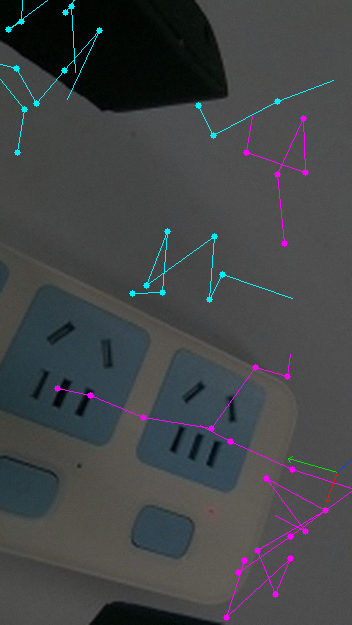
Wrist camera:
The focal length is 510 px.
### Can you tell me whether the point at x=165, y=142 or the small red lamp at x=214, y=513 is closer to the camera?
small red lamp at x=214, y=513

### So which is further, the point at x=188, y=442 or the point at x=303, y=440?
point at x=303, y=440

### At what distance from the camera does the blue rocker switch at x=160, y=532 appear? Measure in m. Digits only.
0.143

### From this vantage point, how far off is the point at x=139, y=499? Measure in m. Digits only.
0.142

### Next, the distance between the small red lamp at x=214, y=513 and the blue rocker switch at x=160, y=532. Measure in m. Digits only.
0.017

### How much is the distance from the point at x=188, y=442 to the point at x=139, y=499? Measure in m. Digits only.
0.021

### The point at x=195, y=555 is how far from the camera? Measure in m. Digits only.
0.146

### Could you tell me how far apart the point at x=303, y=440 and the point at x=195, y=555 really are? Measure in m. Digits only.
0.068

